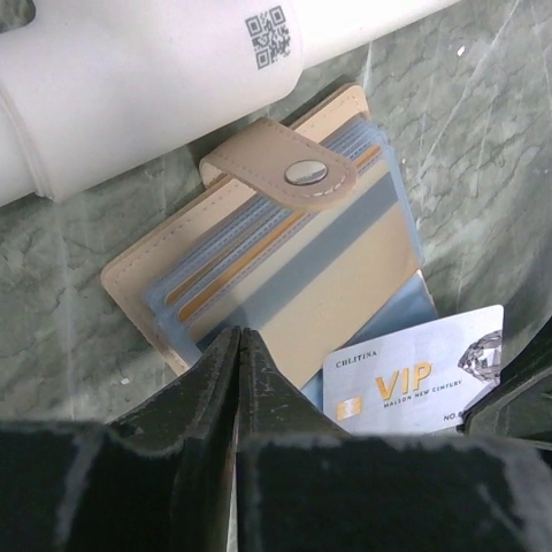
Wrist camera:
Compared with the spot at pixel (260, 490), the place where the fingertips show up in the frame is higher.
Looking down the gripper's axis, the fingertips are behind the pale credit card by 17 mm.
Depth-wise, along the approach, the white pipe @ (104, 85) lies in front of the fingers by 8 mm.
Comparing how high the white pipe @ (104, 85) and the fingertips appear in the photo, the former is higher.
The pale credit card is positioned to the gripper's right.
